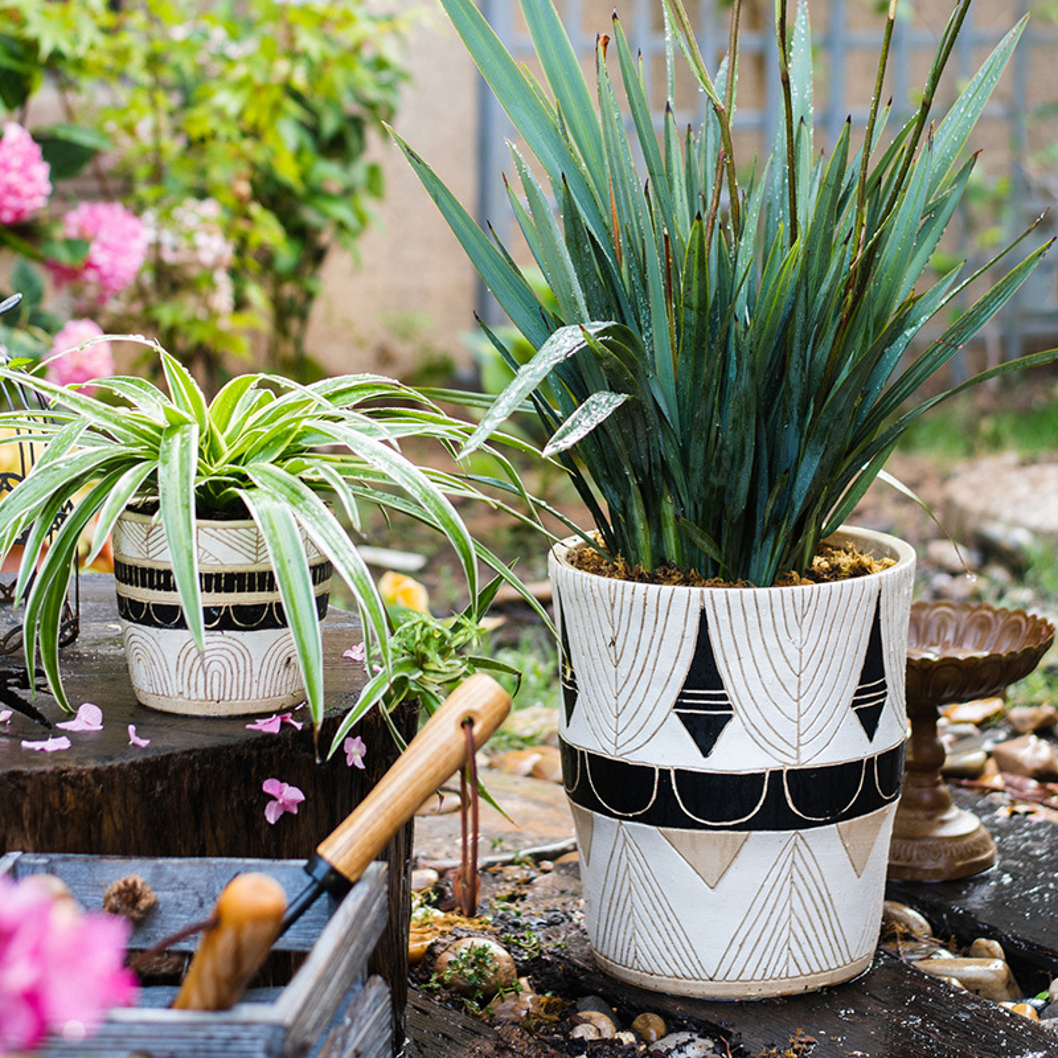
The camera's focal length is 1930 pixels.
the pebble located at (976,976) overall length ... 6.8 cm
length (the white flower pot rim located at (835,538)) ... 21.7 cm
the large white ceramic planter located at (733,773) width (real) ... 19.2 cm
lens-to-large white ceramic planter located at (733,773) distance ... 107.9 cm
the white flower pot rim located at (835,538) → the large white ceramic planter located at (733,773) length ... 21.0 cm
the weathered wood plank located at (333,962) distance from the pebble located at (976,976) ... 52.1 cm
